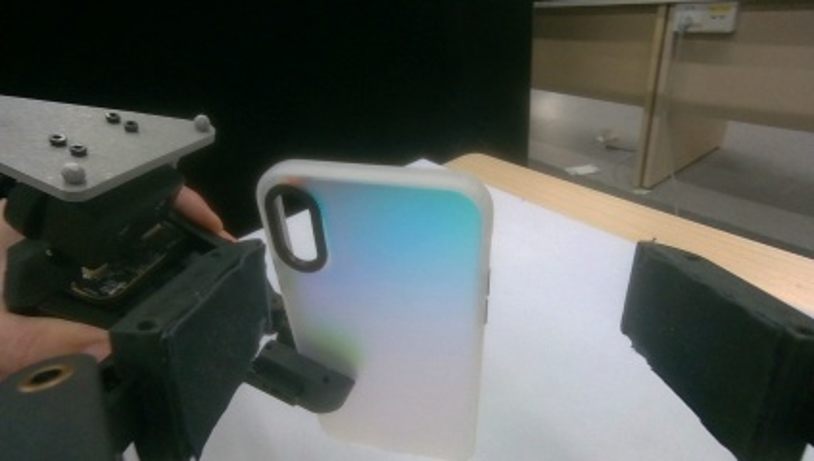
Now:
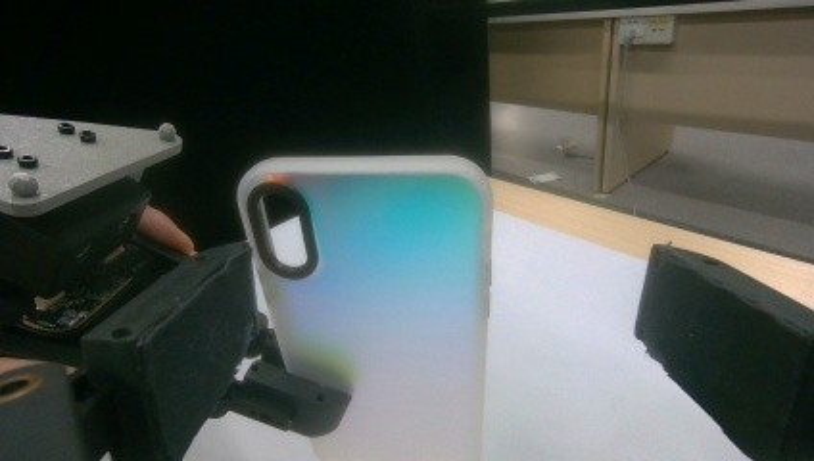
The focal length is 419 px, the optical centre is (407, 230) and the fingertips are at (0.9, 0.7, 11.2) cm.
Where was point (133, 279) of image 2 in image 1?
[167, 255]
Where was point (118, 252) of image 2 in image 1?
[155, 229]
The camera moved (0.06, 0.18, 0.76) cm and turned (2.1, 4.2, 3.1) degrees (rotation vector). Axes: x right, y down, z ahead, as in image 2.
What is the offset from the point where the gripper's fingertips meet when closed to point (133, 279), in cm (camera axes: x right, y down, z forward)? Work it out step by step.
In image 1: (167, 255)
Lens distortion: small
With the camera's turn undone = (167, 255) rotated by (-2.1, -4.2, -3.1) degrees = (126, 286)
Shift in x = 126 - 133 = -7 px, too small to triangulate
Depth by eye ≈ 16.0 cm
Right of the camera = (x - centre x) * depth / focal length = (133 - 407) * 16.0 / 419 = -10.5 cm
Down from the camera = (y - centre y) * depth / focal length = (279 - 230) * 16.0 / 419 = 1.9 cm
Offset = (right, down, depth) - fingertips = (-10.5, 1.9, 16.0) - (0.9, 0.7, 11.2) = (-11.4, 1.2, 4.8) cm
Is that point where the fingertips would close? no
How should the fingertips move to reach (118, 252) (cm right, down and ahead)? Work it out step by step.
In image 1: (155, 229)
Lens distortion: too large to triangulate
Depth by eye ≈ 16.2 cm
Right of the camera = (x - centre x) * depth / focal length = (118 - 407) * 16.2 / 419 = -11.2 cm
Down from the camera = (y - centre y) * depth / focal length = (252 - 230) * 16.2 / 419 = 0.9 cm
Offset = (right, down, depth) - fingertips = (-11.2, 0.9, 16.2) - (0.9, 0.7, 11.2) = (-12.1, 0.2, 5.0) cm
Is that point where the fingertips would close? no
